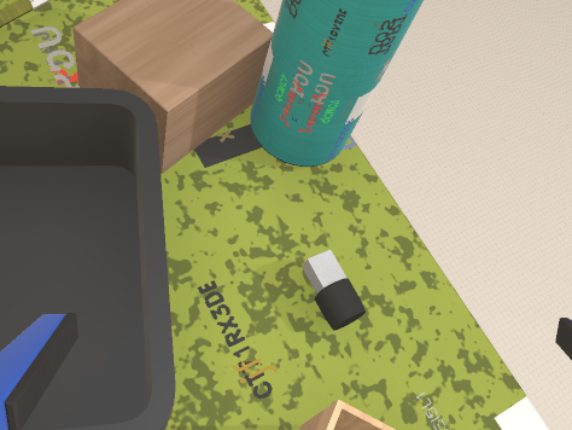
[INFO] finger alignment to the block: left by 5.2cm, then up by 4.5cm
[INFO] claw alignment to the pencil: left by 13.8cm, then up by 6.7cm
[INFO] tool-frame up/down offset to the can: up by 5.1cm
[INFO] fingertip plane to the plug: 13.6cm
[INFO] the can left-right offset from the gripper axis: right by 1.5cm
